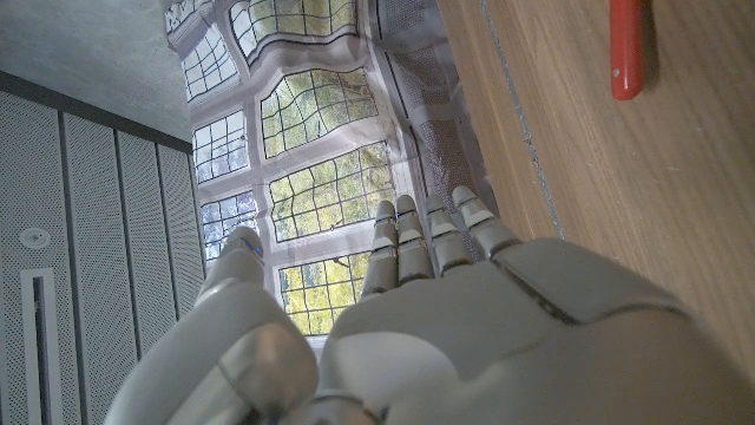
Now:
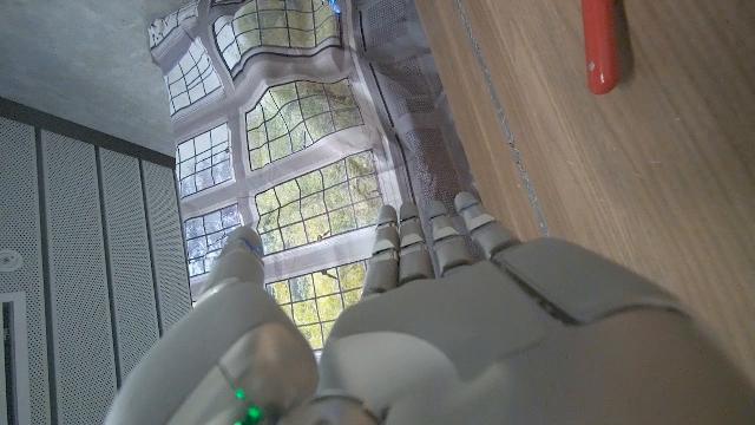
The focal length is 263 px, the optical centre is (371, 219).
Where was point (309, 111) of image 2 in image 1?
[324, 100]
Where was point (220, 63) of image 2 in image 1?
[236, 50]
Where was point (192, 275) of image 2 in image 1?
[208, 259]
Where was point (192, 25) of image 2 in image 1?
[209, 11]
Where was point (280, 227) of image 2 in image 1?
[293, 215]
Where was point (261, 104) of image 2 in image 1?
[276, 92]
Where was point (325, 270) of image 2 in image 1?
[336, 259]
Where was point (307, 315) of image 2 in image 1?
[318, 301]
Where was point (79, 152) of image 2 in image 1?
[99, 136]
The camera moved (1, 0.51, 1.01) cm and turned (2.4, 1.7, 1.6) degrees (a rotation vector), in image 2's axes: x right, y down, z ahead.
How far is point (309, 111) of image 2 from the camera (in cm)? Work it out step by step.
In image 1: (324, 100)
Lens distortion: small, but non-square pixels can throw off triangulation
Depth ≈ 63.9 cm
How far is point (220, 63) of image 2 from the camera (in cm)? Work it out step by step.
In image 1: (236, 50)
Lens distortion: small, but non-square pixels can throw off triangulation
Depth ≈ 76.4 cm
